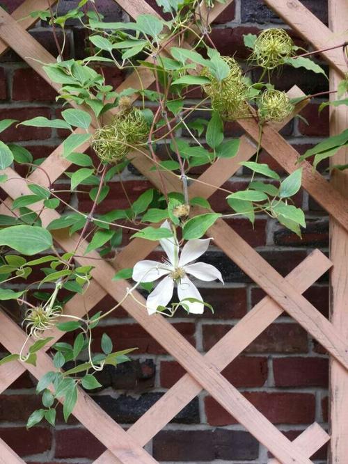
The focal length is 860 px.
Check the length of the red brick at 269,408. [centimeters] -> 18.2 centimeters.
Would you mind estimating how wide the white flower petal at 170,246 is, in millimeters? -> 21 millimeters.
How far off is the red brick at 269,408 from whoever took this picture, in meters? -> 1.444 meters.
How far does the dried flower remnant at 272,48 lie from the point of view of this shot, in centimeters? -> 116.5 centimeters.
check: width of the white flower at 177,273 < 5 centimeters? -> No.
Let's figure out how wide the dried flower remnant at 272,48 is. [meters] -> 0.058 meters.
